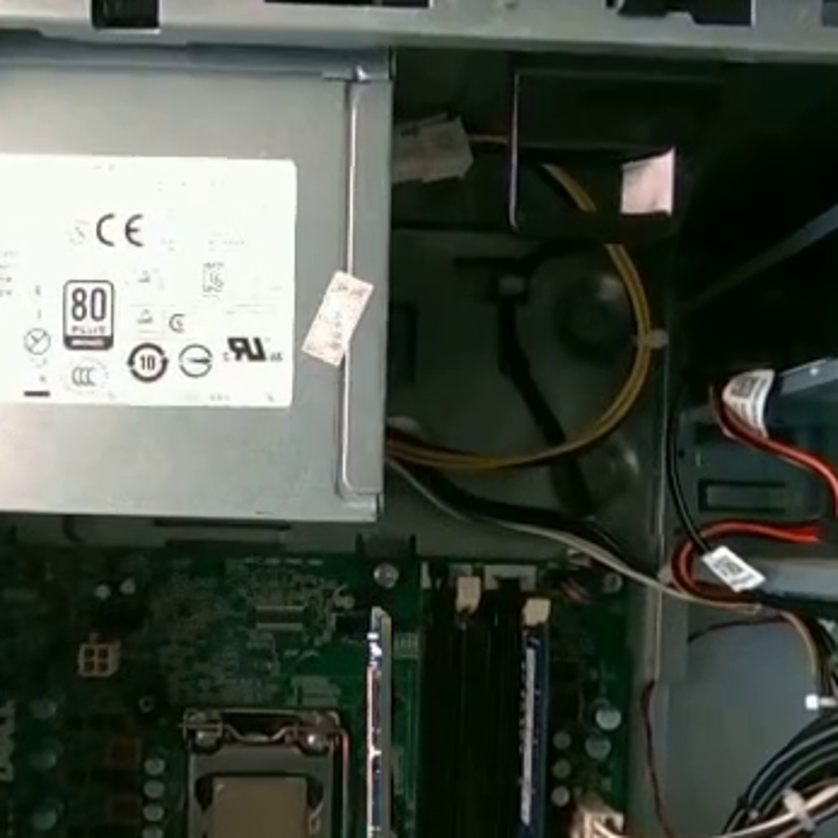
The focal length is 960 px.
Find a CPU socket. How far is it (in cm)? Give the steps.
Pixel: (262, 764)
Edges: (189, 812), (332, 812)
Span in pixels = 332 - 189 = 143 px
Actual span ≈ 4.5 cm
Depth = focal length · actual span / span in pixels = 960 · 4.5 / 143 = 30.2 cm
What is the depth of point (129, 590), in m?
0.300
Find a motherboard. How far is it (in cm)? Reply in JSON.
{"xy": [182, 771], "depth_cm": 30.7}
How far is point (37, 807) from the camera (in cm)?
30.2
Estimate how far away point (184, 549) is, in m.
0.308
